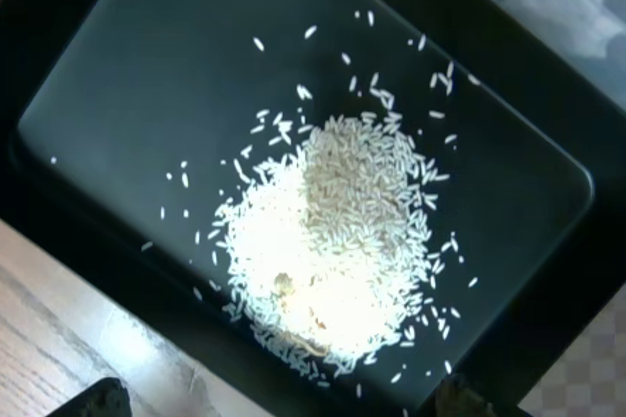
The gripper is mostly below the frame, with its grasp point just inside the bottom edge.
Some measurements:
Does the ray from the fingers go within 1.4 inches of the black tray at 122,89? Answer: Nope
